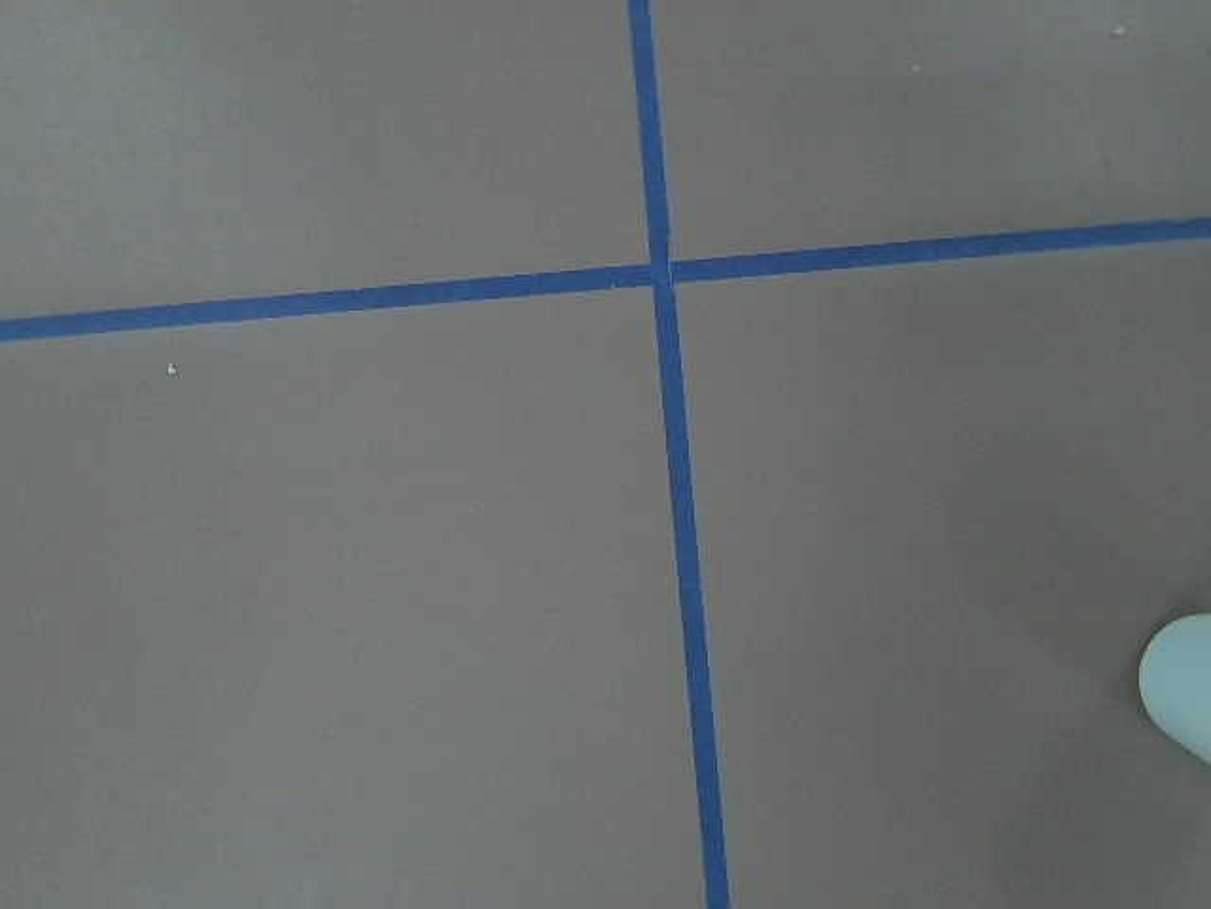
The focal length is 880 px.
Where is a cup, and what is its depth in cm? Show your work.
Pixel: (1185, 686)
Endpoints: (1174, 620), (1174, 741)
Apparent size = 741 - 620 = 121 px
Real size: about 5.1 cm
Distance = focal length * real size / apparent size = 880 * 5.1 / 121 = 37.1 cm
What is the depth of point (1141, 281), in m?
0.392
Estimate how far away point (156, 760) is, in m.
0.391
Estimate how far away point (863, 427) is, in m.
0.392
